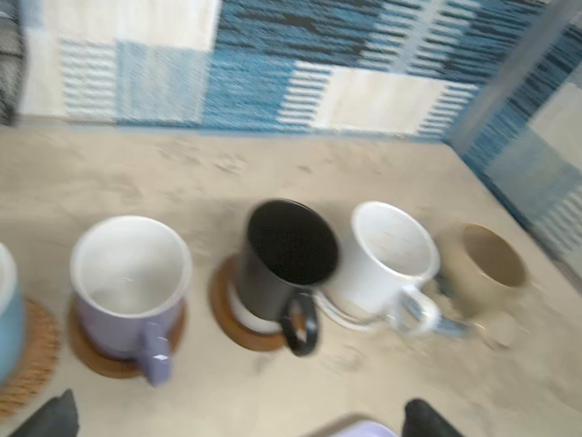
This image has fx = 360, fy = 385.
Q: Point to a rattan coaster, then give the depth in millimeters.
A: (39, 349), 276 millimetres
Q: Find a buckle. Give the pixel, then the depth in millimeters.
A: I'd need a view that shows the buckle, and this one doesn't.
